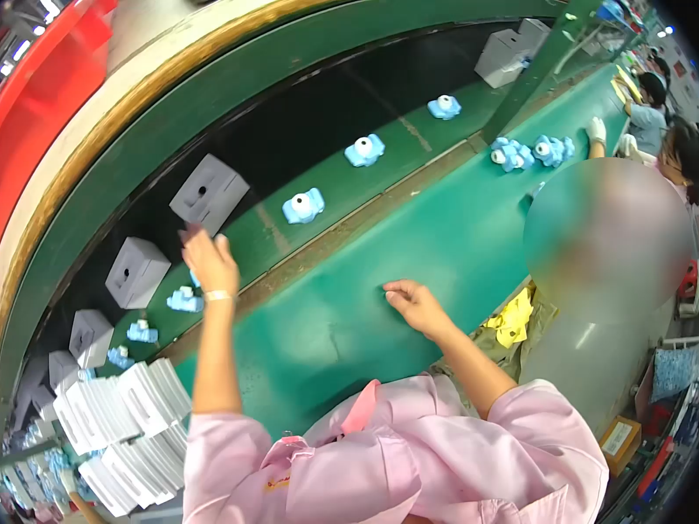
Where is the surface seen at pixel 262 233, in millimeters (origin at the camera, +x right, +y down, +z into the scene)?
(-189, -63, 562)

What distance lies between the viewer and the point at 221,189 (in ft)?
1.604

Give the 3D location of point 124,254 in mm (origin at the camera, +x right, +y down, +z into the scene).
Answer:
(-512, -19, 453)

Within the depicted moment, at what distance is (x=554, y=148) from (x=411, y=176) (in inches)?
17.59

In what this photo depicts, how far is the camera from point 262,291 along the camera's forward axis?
531 millimetres

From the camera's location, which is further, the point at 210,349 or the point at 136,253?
the point at 136,253

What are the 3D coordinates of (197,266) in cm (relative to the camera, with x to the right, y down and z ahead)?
(-24.7, 0.7, 38.9)

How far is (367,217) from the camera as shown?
21.88 inches

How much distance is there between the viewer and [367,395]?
407mm

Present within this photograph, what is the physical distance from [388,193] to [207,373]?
489 mm

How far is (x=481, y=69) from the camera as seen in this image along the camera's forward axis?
1.983ft

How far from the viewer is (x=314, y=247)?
55.2 cm

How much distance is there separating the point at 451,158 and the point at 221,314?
1.929ft

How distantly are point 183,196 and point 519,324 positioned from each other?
103.4cm

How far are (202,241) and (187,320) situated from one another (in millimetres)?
265

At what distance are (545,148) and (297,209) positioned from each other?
673 mm

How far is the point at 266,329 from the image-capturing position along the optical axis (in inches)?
20.38

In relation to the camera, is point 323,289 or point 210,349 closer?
point 210,349

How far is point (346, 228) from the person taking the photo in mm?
554

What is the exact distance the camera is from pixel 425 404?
37.3 centimetres
